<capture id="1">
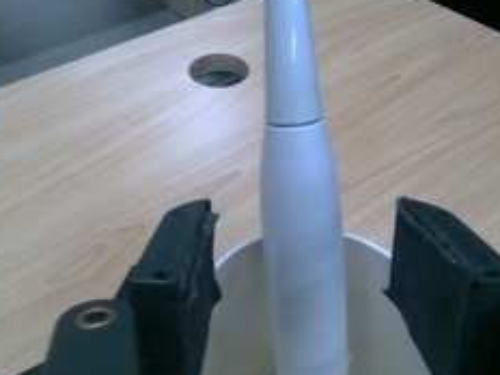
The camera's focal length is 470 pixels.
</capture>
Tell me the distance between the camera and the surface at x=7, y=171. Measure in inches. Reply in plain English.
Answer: The distance between the lens and the surface at x=7, y=171 is 12.1 in.
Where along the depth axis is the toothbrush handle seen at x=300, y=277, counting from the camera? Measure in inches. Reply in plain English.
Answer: Measured from the camera, the toothbrush handle seen at x=300, y=277 is 5.1 in away.
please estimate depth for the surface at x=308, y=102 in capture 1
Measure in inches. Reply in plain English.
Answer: The surface at x=308, y=102 in capture 1 is at a depth of 4.6 in.
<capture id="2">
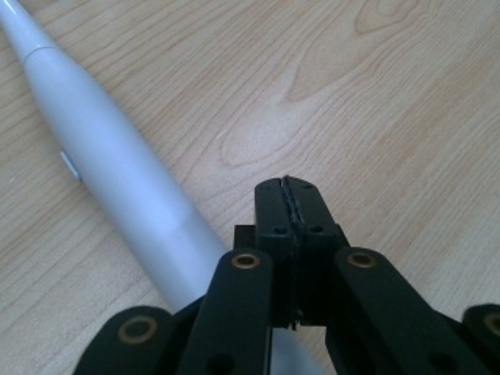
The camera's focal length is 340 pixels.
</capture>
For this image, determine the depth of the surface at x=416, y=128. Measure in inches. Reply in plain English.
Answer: The z-distance from the camera to the surface at x=416, y=128 is 6.0 in.
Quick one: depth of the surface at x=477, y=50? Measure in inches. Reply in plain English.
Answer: The camera is separated from the surface at x=477, y=50 by 6.8 in.
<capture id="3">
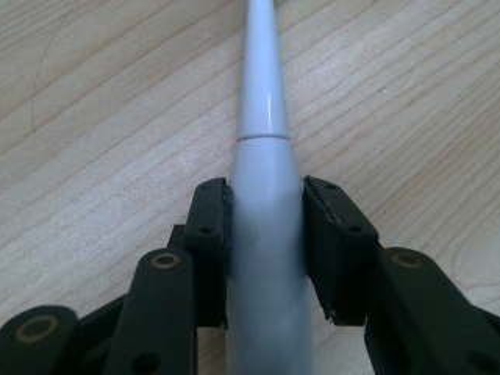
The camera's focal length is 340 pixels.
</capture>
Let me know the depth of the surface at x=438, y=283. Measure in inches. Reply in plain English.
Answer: The depth of the surface at x=438, y=283 is 2.5 in.
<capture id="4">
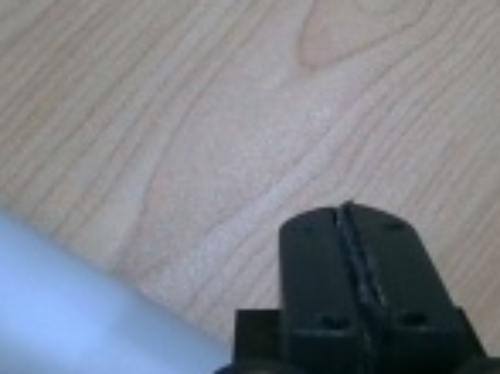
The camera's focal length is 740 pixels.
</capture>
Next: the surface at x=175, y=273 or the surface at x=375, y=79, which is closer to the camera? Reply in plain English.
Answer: The nearer to the camera, of the surface at x=175, y=273 and the surface at x=375, y=79, is the surface at x=175, y=273.
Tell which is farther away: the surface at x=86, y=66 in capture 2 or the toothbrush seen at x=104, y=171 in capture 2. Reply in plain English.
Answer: Of the two, the surface at x=86, y=66 in capture 2 and the toothbrush seen at x=104, y=171 in capture 2, the farther is the surface at x=86, y=66 in capture 2.
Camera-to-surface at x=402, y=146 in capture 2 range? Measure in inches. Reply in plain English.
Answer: From where the picture was taken, the surface at x=402, y=146 in capture 2 is about 5.8 in away.
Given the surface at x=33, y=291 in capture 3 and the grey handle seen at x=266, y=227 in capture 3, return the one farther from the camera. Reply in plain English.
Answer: Comparing the grey handle seen at x=266, y=227 in capture 3 and the surface at x=33, y=291 in capture 3, the more distant object is the surface at x=33, y=291 in capture 3.
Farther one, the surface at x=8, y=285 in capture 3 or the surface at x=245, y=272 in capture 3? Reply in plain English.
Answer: Of the surface at x=8, y=285 in capture 3 and the surface at x=245, y=272 in capture 3, the one with the larger depth is the surface at x=8, y=285 in capture 3.
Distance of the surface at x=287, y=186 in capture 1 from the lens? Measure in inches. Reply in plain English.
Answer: The surface at x=287, y=186 in capture 1 sits 4.8 in from the camera.
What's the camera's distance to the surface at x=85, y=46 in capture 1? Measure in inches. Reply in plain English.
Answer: The image puts the surface at x=85, y=46 in capture 1 at a depth of 60.0 in.
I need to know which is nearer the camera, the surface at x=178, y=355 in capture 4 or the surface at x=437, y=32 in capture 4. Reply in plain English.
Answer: Between the surface at x=178, y=355 in capture 4 and the surface at x=437, y=32 in capture 4, the one that comes first in depth is the surface at x=178, y=355 in capture 4.
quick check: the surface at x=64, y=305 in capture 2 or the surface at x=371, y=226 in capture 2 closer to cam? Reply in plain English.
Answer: In the comparison between the surface at x=64, y=305 in capture 2 and the surface at x=371, y=226 in capture 2, the closer to the camera is the surface at x=64, y=305 in capture 2.
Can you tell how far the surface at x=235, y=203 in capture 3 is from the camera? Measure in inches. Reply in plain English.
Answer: The image puts the surface at x=235, y=203 in capture 3 at a depth of 3.5 in.
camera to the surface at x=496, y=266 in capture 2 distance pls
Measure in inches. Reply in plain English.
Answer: The distance from the camera to the surface at x=496, y=266 in capture 2 is 5.3 in.
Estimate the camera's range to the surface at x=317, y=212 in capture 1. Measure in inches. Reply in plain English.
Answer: The image puts the surface at x=317, y=212 in capture 1 at a depth of 4.9 in.
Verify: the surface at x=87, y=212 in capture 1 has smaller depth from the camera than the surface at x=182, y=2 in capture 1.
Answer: yes
